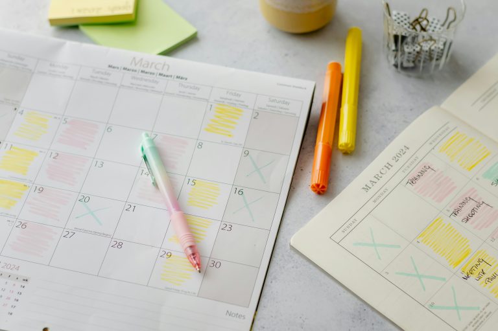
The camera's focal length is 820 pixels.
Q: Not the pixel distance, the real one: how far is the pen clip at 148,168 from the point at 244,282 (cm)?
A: 13.7 cm
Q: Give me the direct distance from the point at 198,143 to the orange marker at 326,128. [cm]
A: 11.6 cm
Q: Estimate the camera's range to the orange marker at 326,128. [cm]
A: 73.6 cm
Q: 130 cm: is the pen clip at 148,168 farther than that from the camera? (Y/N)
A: N
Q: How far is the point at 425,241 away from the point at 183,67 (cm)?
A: 27.7 cm
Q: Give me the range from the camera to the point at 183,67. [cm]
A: 77.6 cm
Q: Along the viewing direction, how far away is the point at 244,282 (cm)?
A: 67.5 cm
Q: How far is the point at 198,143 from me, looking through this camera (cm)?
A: 73.7 cm
